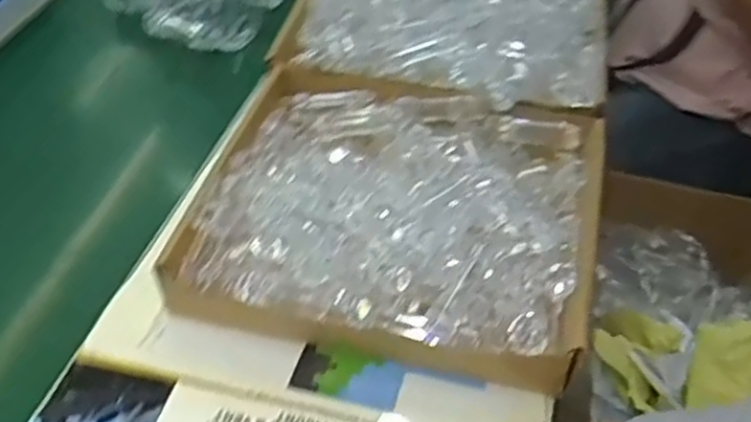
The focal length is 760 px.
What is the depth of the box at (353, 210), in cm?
61.3
